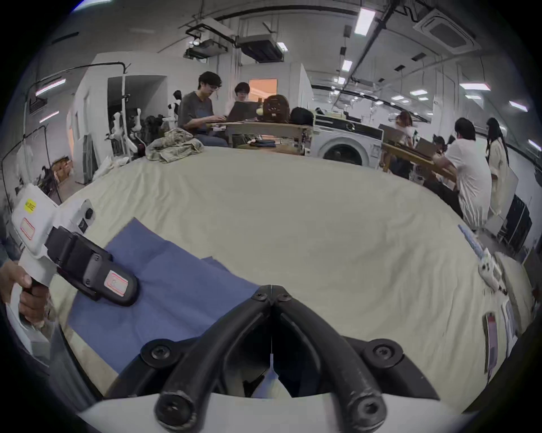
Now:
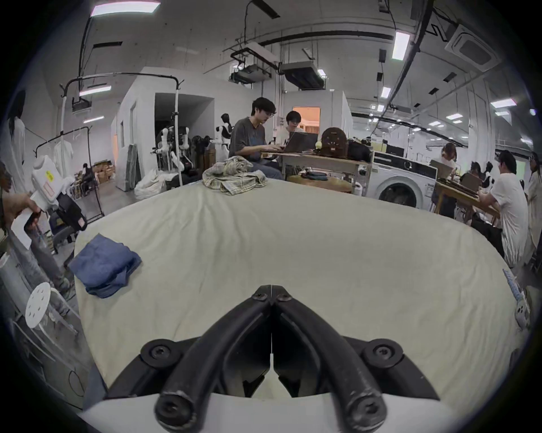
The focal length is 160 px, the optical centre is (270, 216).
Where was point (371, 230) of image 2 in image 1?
[287, 177]
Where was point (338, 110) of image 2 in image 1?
[296, 81]
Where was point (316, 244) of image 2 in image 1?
[222, 189]
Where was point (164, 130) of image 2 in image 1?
[116, 114]
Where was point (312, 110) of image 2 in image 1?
[268, 82]
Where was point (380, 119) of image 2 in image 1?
[342, 91]
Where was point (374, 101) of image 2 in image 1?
[336, 74]
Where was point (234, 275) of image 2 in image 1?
[147, 216]
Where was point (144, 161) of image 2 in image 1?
[99, 150]
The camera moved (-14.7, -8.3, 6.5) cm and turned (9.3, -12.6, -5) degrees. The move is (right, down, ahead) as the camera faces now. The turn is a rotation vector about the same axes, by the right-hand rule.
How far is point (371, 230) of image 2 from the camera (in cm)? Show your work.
Same point in image 1: (287, 177)
Lens distortion: too large to triangulate
Depth by eye ≈ 45.8 cm
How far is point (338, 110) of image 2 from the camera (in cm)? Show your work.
Same point in image 1: (296, 81)
Lens distortion: too large to triangulate
Depth by eye ≈ 463.4 cm
